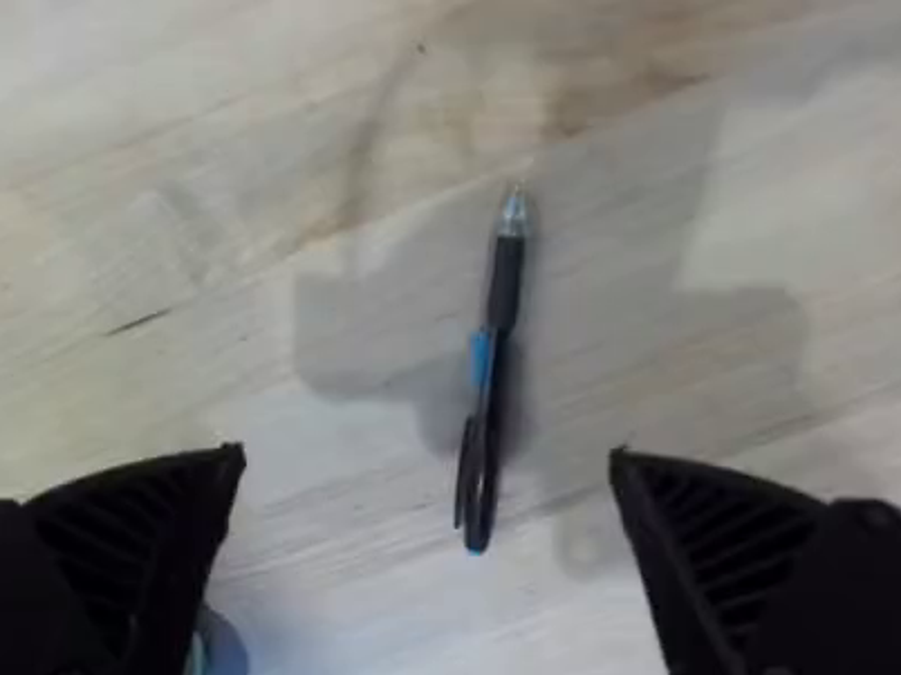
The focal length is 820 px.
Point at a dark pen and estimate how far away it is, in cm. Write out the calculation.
Pixel: (480, 456)
Edges: (468, 547), (513, 187)
Size in the image = √((513 - 468)² + (547 - 187)²) = 363 px
Real size ≈ 14.3 cm
Distance from the camera = focal length × real size / size in the image = 820 × 14.3 / 363 = 32.3 cm
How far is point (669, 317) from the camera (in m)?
0.311
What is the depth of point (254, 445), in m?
0.344
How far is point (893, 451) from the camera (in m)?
0.312
